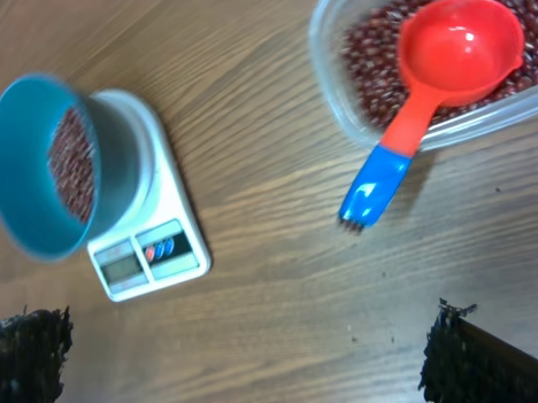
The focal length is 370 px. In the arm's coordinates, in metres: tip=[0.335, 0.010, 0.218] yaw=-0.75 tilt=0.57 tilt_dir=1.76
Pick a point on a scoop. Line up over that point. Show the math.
Scoop: at (462, 39)
Where the gripper would land: (384, 212)
Error right in the image ≈ 0.047 m
Error up in the image ≈ 0.117 m
Image right, in the arm's axes = (cos(yaw), sin(yaw)) = (cos(-0.75), sin(-0.75)) = (0.732, -0.682)
Image up, in the arm's axes = (-sin(yaw), cos(yaw)) = (0.682, 0.732)
Move = error right × image right + error up × image up = 0.047 × (0.732, -0.682) + 0.117 × (0.682, 0.732) = (0.114, 0.054) m
New position = tip + move = (0.335, 0.010) + (0.114, 0.054) = (0.449, 0.064) m
Distance to move = √(0.114² + 0.054²) = 0.126 m
Lined up before the move (within 0.02 m)? 0.126 ≥ 0.02, so no
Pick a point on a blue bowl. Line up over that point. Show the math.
Blue bowl: at (45, 230)
Where the gripper would land: (384, 212)
Error right in the image ≈ -0.320 m
Error up in the image ≈ -0.035 m
Image right, in the arm's axes = (cos(yaw), sin(yaw)) = (cos(-0.75), sin(-0.75)) = (0.732, -0.682)
Image up, in the arm's axes = (-sin(yaw), cos(yaw)) = (0.682, 0.732)
Move = error right × image right + error up × image up = -0.320 × (0.732, -0.682) + (-0.035) × (0.682, 0.732) = (-0.258, 0.193) m
New position = tip + move = (0.335, 0.010) + (-0.258, 0.193) = (0.077, 0.203) m
Distance to move = √((-0.258)² + 0.193²) = 0.322 m
Lined up before the move (within 0.02 m)? 0.322 ≥ 0.02, so no
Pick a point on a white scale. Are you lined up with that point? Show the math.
White scale: at (151, 255)
Where the gripper would land: (384, 212)
Error right in the image ≈ -0.228 m
Error up in the image ≈ -0.062 m
Image right, in the arm's axes = (cos(yaw), sin(yaw)) = (cos(-0.75), sin(-0.75)) = (0.732, -0.682)
Image up, in the arm's axes = (-sin(yaw), cos(yaw)) = (0.682, 0.732)
Move = error right × image right + error up × image up = -0.228 × (0.732, -0.682) + (-0.062) × (0.682, 0.732) = (-0.209, 0.110) m
New position = tip + move = (0.335, 0.010) + (-0.209, 0.110) = (0.126, 0.120) m
Distance to move = √((-0.209)² + 0.110²) = 0.236 m
Lined up (within 0.02 m)? 0.236 ≥ 0.02, so no
